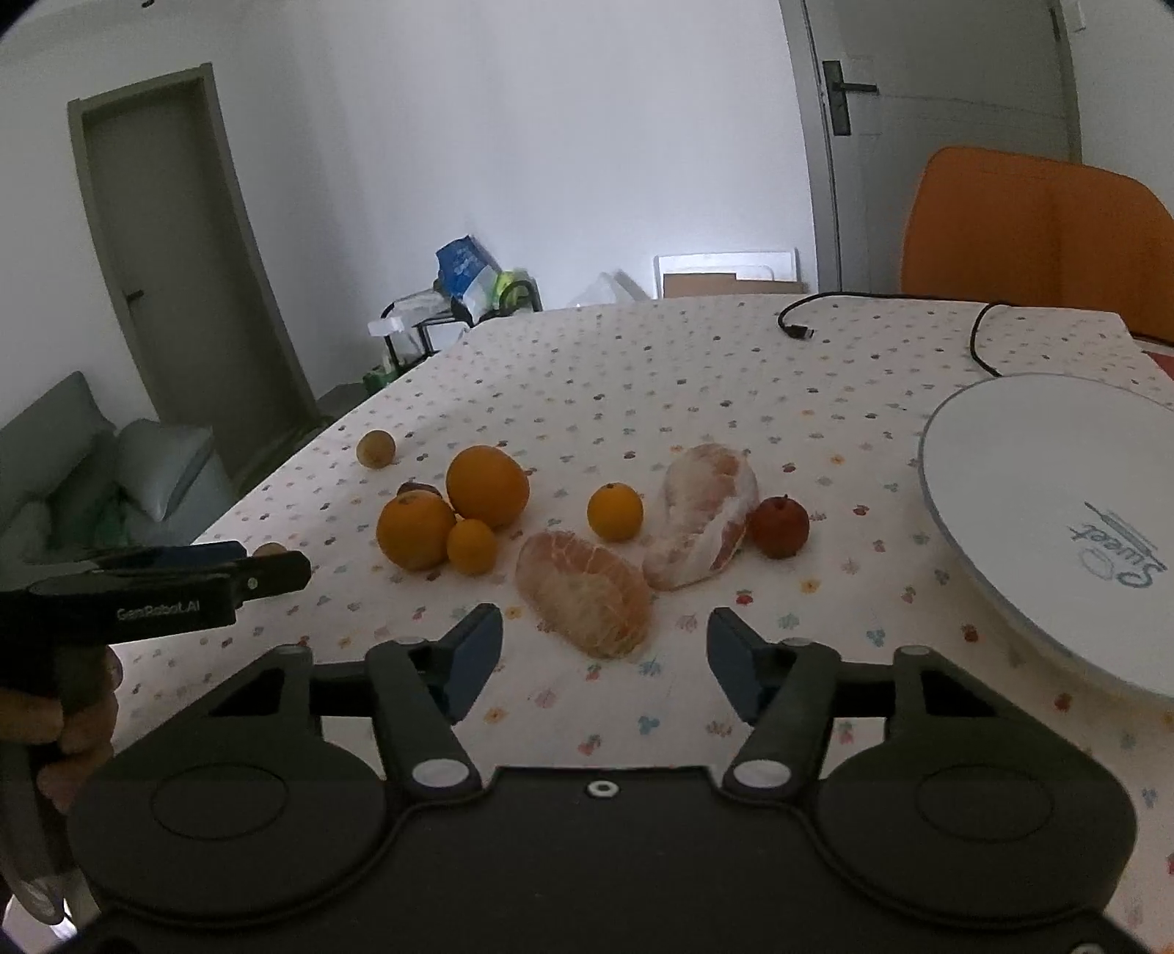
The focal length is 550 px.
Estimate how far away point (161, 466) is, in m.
1.219
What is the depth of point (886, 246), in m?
1.368
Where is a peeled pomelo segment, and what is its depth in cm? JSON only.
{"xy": [588, 594], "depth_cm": 20.0}
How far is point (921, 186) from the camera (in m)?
0.515
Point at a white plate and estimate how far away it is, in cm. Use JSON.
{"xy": [1045, 475], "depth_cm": 20.0}
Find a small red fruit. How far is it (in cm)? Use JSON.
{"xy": [780, 525], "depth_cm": 21.1}
